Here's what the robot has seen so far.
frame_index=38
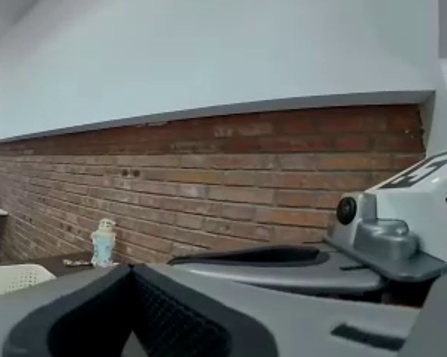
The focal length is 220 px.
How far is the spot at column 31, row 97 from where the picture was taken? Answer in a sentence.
The camera is 120.9 centimetres from the spot at column 31, row 97.
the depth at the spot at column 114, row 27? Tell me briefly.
97.6 centimetres from the camera.
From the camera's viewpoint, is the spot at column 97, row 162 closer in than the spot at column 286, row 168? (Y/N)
N
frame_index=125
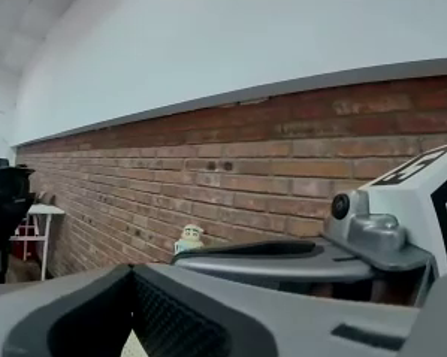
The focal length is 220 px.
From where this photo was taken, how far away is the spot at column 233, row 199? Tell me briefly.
Estimated at 86.0 centimetres.
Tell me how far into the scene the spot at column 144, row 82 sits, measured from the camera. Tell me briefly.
Estimated at 96.1 centimetres.
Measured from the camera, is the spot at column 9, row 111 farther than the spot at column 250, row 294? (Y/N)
Y
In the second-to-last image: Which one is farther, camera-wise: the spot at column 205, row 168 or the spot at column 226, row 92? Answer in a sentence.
It would be the spot at column 205, row 168.
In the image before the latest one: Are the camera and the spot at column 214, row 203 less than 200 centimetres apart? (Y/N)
Y
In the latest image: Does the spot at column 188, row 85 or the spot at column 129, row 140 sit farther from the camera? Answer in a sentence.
The more distant is the spot at column 129, row 140.
